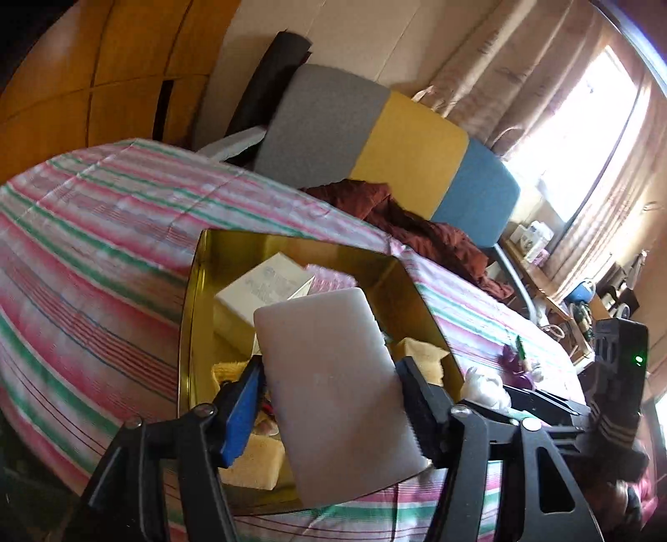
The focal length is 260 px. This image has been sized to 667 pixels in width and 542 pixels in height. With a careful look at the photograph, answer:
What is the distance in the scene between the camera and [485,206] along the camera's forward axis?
3.094 feet

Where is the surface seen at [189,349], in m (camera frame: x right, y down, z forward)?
(-0.132, 0.054, 0.207)

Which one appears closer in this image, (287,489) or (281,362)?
(281,362)

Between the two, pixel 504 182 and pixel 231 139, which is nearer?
pixel 231 139

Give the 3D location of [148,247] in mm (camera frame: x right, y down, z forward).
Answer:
(-239, -57, 268)

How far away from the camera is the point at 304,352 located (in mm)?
113

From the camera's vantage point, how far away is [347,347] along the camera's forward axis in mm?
116

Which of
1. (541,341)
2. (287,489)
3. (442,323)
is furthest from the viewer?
(541,341)

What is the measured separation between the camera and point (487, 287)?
668 millimetres

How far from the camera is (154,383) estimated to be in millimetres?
176

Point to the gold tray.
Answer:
[196,292]

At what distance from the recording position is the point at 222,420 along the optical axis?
7.1cm

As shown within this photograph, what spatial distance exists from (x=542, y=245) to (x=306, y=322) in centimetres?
156.2

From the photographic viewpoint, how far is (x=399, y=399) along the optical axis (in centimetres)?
10.3

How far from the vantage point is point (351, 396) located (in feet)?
0.339

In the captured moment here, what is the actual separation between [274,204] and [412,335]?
0.326 m

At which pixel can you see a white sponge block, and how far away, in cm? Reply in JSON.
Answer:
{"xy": [333, 383], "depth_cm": 10.6}

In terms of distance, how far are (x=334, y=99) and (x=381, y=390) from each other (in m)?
1.023

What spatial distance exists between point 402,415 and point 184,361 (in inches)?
6.39
